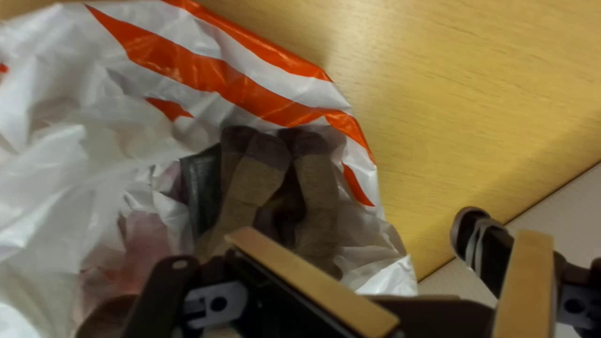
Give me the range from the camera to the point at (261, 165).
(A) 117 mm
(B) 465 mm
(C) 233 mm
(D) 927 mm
C

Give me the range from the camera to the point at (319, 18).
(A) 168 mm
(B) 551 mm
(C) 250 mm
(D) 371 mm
C

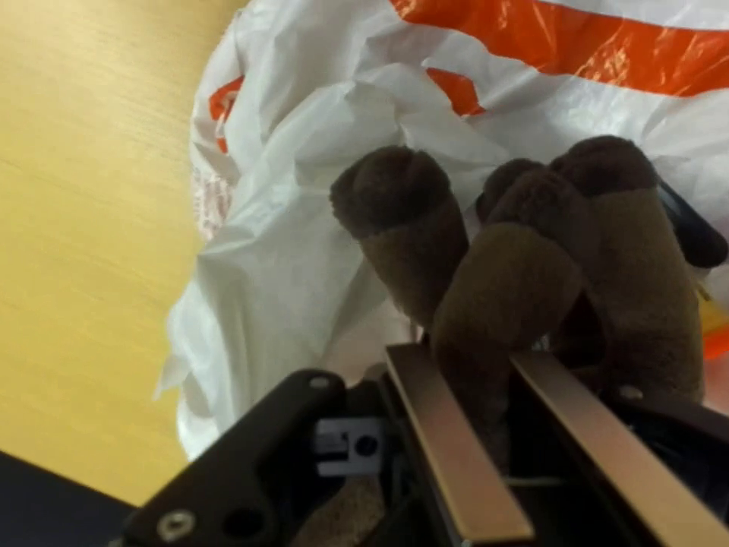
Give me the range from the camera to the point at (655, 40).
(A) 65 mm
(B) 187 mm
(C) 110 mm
B

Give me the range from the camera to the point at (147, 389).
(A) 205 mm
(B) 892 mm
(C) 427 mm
C

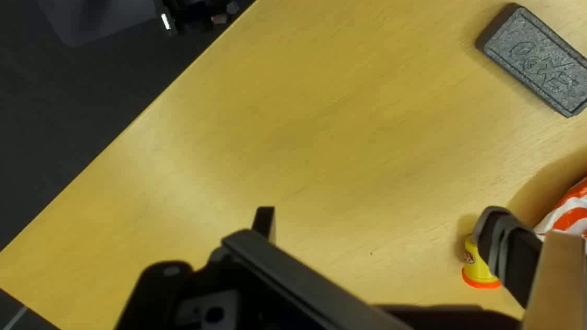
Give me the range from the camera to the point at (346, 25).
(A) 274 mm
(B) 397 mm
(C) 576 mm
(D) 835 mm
B

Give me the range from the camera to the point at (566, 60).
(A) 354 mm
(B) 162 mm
A

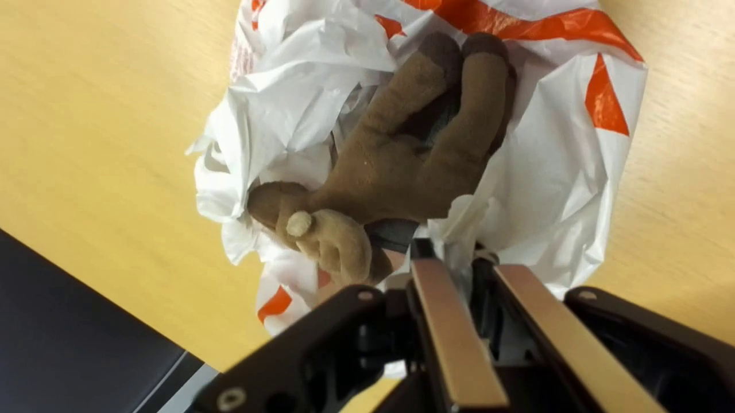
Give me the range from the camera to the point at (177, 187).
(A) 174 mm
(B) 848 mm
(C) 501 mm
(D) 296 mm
C

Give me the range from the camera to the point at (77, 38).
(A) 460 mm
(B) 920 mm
A

